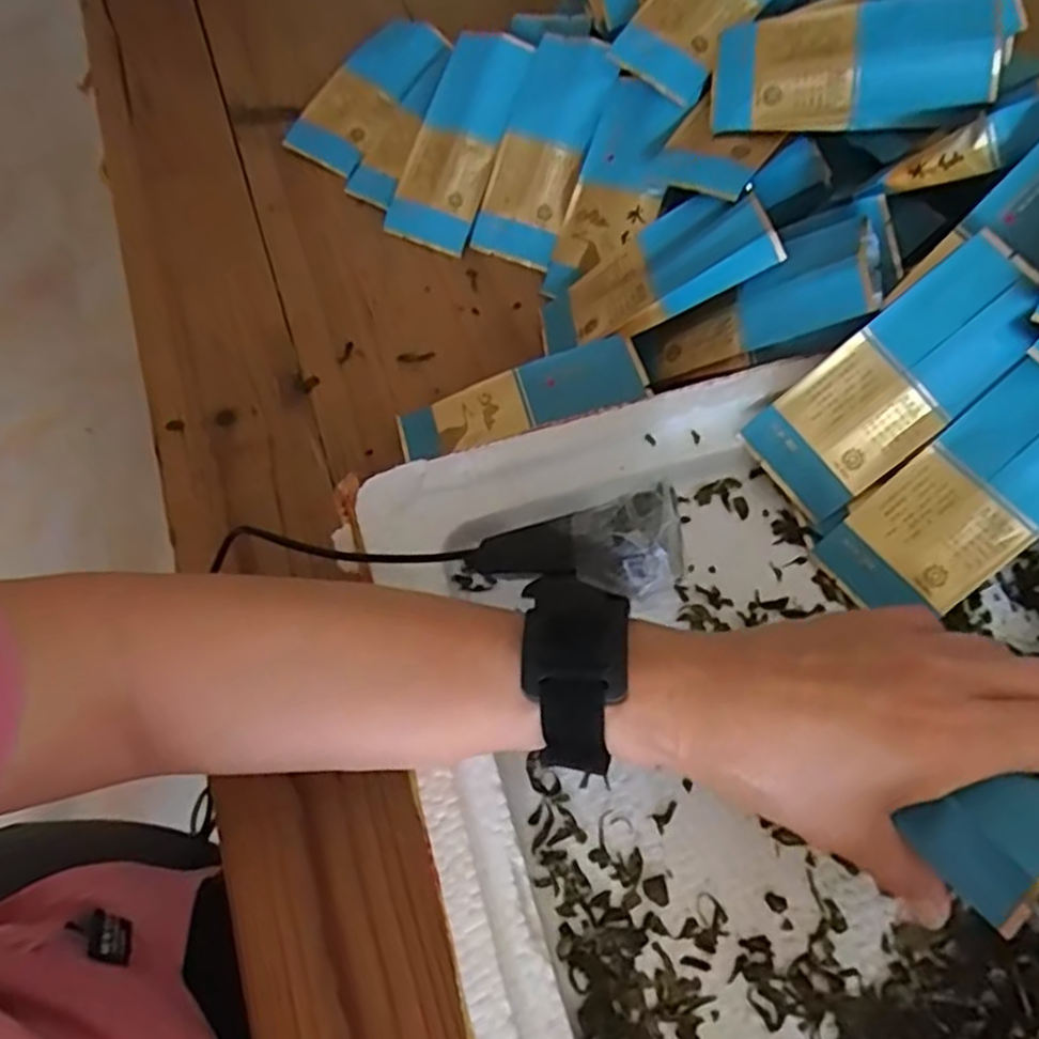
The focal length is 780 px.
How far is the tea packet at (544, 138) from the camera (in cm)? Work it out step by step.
Opposite edges: (584, 38), (503, 258)
Real size: about 13.8 cm
Apparent size = sqrt((584 - 503)^2 + (258 - 38)^2) = 234 px
Depth = focal length * real size / apparent size = 780 * 13.8 / 234 = 46.0 cm
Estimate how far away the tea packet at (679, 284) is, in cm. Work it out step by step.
Opposite edges: (543, 330), (769, 217)
Real size: about 13.3 cm
Apparent size = sqrt((769 - 543)^2 + (330 - 217)^2) = 253 px
Depth = focal length * real size / apparent size = 780 * 13.3 / 253 = 41.0 cm
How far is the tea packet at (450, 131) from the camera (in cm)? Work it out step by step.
Opposite edges: (500, 33), (421, 245)
Real size: about 13.7 cm
Apparent size = sqrt((500 - 421)^2 + (245 - 33)^2) = 226 px
Depth = focal length * real size / apparent size = 780 * 13.7 / 226 = 47.3 cm
